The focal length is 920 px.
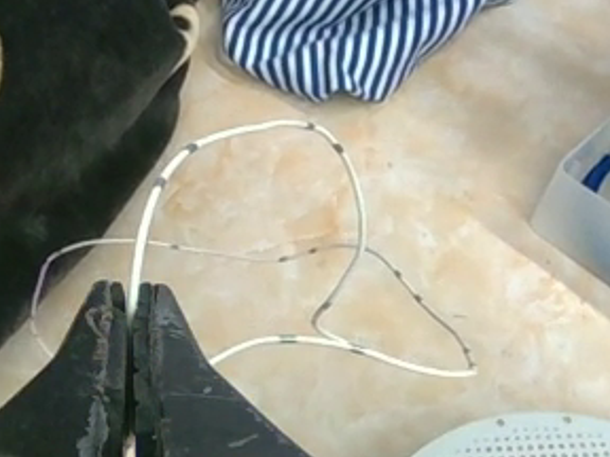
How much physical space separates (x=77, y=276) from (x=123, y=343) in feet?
1.42

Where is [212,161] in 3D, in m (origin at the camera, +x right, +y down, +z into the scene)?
(-0.061, -0.043, 0.588)

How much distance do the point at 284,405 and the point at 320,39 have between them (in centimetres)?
26.4

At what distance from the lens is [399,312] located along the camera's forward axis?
54.4 cm

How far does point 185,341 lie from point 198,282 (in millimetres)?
428

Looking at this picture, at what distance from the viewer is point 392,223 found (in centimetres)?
57.7

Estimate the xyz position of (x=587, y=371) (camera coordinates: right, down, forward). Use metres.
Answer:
(0.149, 0.077, 0.535)

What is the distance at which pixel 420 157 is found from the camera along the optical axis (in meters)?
0.61

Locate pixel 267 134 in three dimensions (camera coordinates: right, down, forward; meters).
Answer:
(-0.027, -0.062, 0.606)

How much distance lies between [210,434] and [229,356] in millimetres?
435

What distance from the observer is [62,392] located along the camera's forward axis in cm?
9.4

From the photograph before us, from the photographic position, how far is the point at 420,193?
0.59 metres

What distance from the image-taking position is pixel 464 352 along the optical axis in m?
0.53

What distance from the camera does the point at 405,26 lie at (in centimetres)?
62.3

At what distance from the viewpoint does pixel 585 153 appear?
573 mm

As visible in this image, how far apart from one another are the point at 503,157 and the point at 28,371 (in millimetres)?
325

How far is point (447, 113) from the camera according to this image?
62.9 centimetres

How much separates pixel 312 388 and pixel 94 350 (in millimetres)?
410
